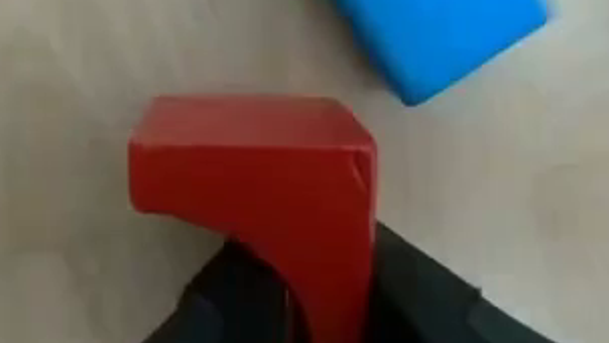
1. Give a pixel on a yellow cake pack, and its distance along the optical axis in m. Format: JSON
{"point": null, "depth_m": null}
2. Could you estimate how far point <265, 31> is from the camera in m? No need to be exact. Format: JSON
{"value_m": 0.11}
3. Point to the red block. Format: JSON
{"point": [277, 192]}
